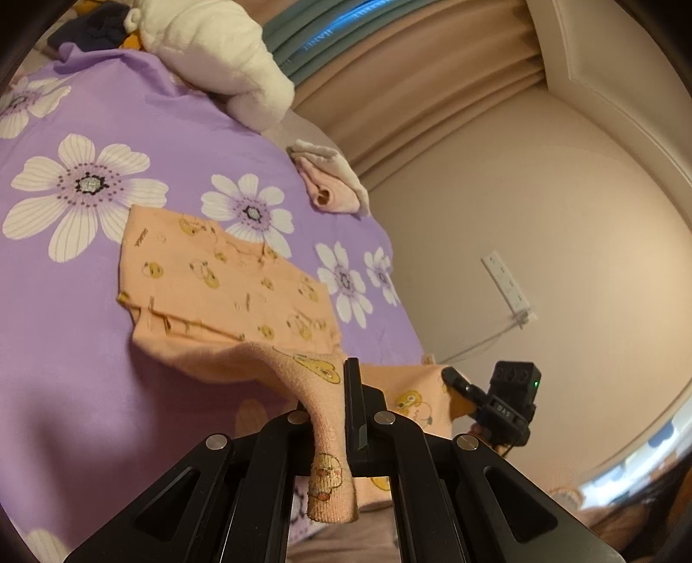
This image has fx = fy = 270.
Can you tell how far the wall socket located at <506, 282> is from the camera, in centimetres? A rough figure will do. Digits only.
114
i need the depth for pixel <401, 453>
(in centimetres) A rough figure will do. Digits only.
6
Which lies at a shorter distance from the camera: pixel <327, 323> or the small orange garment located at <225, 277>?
small orange garment located at <225, 277>
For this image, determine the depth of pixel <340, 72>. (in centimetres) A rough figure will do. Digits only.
101
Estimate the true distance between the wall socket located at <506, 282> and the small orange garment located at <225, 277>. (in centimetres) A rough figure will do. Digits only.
125
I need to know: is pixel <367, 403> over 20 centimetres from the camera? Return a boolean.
False
